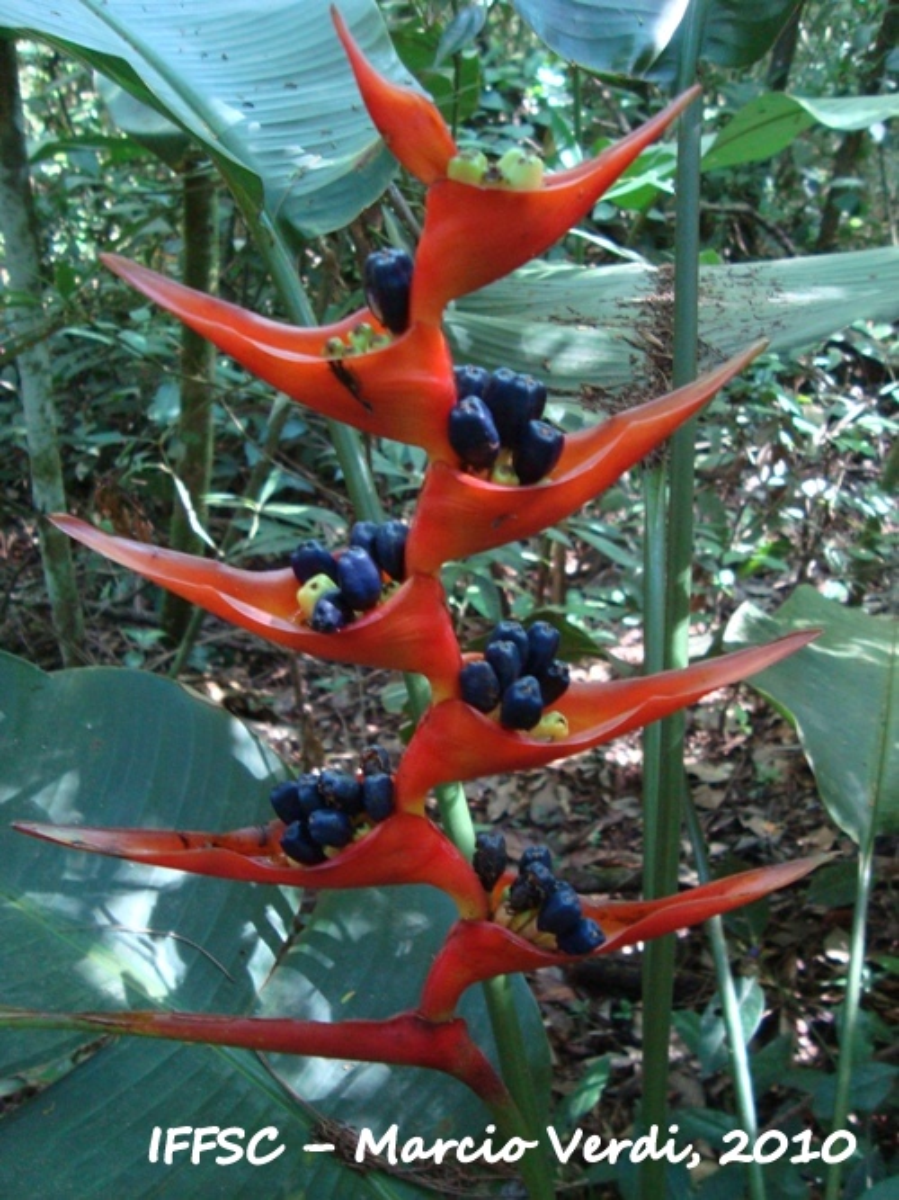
the dark blue fruit near [389, 286] depth value: 29 cm
